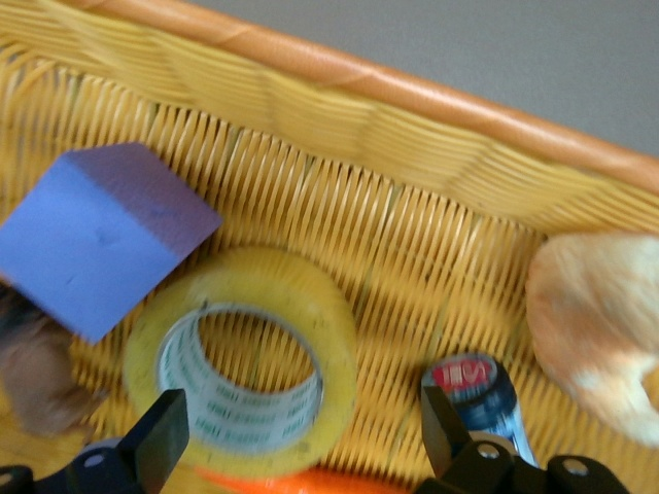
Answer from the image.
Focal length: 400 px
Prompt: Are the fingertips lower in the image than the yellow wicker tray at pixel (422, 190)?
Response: Yes.

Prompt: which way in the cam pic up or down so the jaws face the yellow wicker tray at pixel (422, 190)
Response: Up.

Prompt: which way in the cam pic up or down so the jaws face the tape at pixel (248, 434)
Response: Down.

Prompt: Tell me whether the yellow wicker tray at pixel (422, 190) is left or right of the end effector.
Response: Right.

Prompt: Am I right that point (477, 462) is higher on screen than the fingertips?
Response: No.

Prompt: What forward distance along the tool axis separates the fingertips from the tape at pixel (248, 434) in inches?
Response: 2 in.

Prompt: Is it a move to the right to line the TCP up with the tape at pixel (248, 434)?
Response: No.

